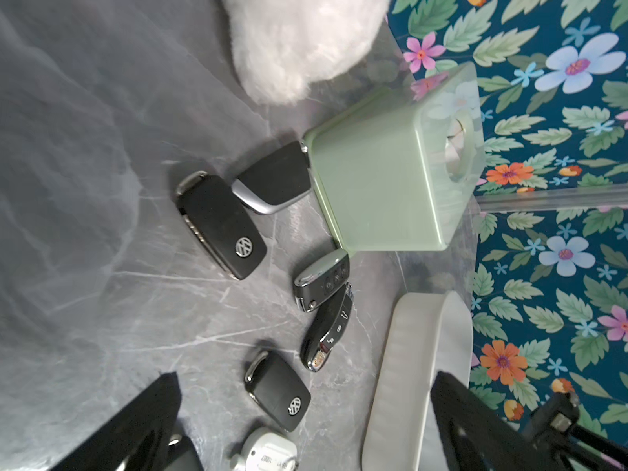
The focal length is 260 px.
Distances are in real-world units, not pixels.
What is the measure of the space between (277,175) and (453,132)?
0.189 m

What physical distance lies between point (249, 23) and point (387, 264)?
0.275m

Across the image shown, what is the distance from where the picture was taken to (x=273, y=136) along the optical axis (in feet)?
0.686

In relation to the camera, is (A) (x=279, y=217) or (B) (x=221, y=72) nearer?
(B) (x=221, y=72)

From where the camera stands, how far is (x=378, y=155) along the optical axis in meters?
0.194

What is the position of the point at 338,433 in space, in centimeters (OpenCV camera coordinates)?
(2.5, 19.1, 26.9)

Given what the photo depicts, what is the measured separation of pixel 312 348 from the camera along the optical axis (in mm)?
225

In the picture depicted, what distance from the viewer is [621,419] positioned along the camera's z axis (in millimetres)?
493

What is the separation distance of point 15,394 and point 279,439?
15.8cm

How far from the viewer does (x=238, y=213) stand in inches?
6.65

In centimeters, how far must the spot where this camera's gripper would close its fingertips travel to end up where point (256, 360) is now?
10.6

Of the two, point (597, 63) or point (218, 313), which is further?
point (597, 63)

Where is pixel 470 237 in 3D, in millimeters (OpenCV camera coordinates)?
(380, 6, 643)

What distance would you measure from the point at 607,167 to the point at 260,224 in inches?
28.28

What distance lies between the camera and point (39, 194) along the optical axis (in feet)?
0.379

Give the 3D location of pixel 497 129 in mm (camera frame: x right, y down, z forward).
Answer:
(349, -188, 505)

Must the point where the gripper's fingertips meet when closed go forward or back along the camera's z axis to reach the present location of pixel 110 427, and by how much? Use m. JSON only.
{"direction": "back", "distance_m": 0.027}

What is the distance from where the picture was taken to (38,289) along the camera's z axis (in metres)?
0.115

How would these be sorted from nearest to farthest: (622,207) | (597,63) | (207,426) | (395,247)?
(207,426) → (395,247) → (597,63) → (622,207)

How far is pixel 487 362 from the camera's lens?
0.642m

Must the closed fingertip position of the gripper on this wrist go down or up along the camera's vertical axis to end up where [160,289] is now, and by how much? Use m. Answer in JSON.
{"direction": "up", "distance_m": 0.022}

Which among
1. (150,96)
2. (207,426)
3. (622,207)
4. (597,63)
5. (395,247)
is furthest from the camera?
(622,207)

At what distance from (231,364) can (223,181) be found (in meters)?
0.118

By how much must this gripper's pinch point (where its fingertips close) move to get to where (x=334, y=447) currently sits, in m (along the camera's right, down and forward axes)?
(0.021, 0.149, 0.169)

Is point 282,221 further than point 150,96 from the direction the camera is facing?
Yes

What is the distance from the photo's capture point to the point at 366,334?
307 millimetres

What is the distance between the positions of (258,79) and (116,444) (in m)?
0.183
